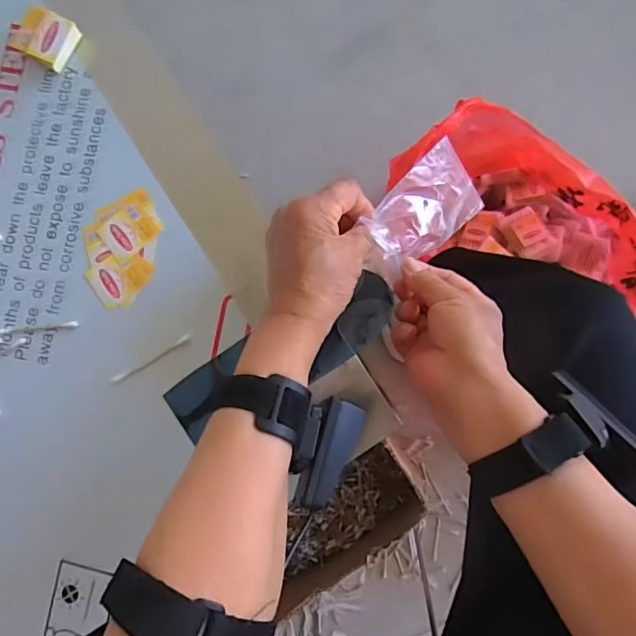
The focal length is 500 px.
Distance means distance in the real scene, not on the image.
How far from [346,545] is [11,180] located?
64.1 centimetres

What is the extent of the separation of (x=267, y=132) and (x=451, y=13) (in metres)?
0.401

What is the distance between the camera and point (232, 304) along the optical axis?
0.401 m

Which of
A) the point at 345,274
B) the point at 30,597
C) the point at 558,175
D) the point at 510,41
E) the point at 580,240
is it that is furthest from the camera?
the point at 510,41

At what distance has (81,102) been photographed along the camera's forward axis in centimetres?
43.0

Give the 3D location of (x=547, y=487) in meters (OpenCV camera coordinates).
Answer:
(0.125, 0.092, 0.272)

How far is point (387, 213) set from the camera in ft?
1.230

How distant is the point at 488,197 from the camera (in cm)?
83.4

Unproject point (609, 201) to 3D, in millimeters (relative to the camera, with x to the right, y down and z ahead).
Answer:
(355, -142, 608)

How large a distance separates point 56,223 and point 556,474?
0.419 m

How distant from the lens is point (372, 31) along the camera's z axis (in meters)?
0.945

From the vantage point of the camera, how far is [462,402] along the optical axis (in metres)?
0.305

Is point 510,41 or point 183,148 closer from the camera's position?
point 183,148

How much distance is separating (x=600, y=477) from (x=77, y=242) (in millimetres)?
418

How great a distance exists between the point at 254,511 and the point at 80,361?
23.6cm

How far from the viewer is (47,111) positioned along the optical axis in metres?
0.433

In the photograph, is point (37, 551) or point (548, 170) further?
point (548, 170)

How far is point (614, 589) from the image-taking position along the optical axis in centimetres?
24.4

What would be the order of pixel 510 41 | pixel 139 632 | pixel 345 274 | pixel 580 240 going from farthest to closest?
1. pixel 510 41
2. pixel 580 240
3. pixel 345 274
4. pixel 139 632

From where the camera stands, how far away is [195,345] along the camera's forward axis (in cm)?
40.3

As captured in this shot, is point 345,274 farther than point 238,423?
Yes

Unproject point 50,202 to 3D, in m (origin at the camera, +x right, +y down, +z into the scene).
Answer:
(-0.229, -0.099, 0.427)

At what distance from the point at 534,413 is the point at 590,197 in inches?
17.49
